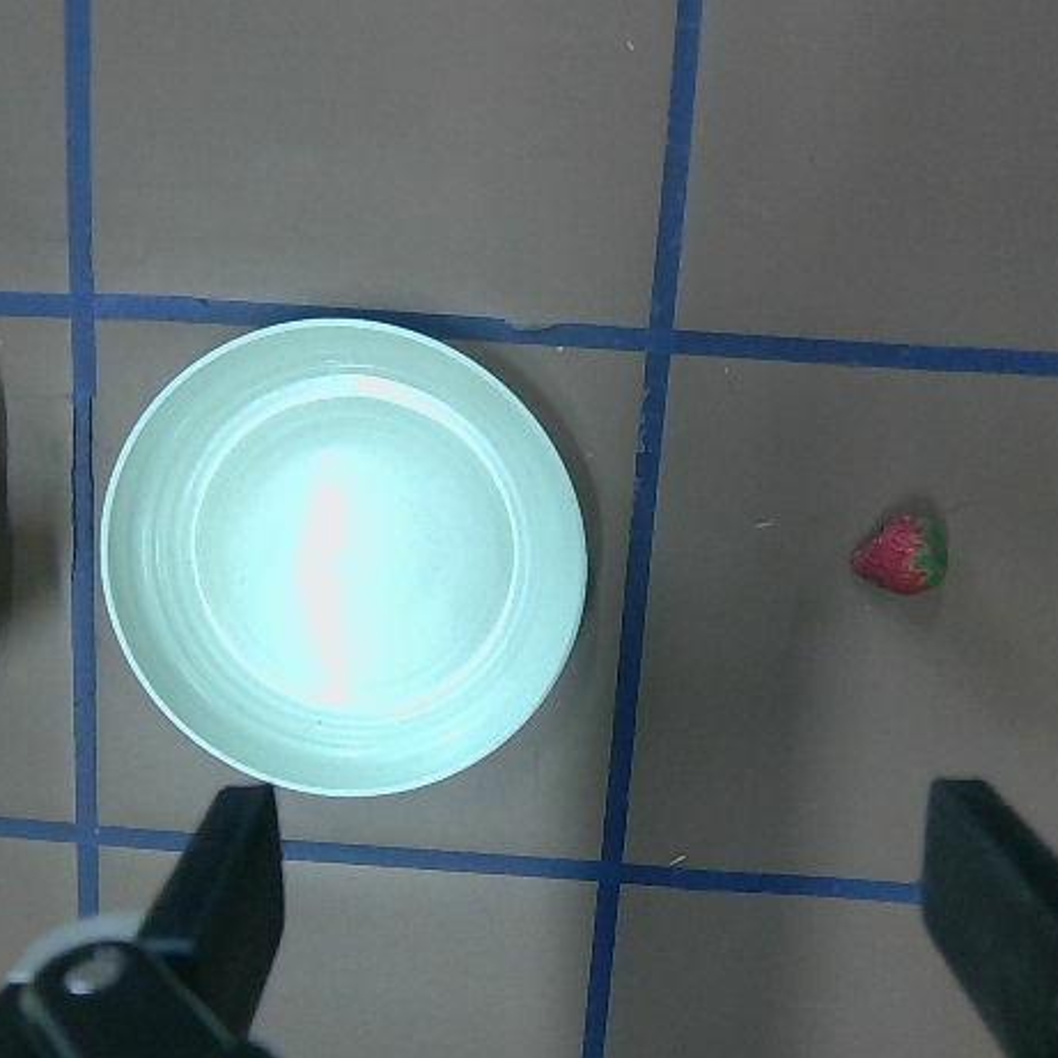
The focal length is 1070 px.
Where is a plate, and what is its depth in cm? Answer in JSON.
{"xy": [345, 542], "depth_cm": 45.4}
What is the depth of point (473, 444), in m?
0.44
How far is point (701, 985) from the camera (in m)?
0.50
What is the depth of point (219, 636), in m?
0.46
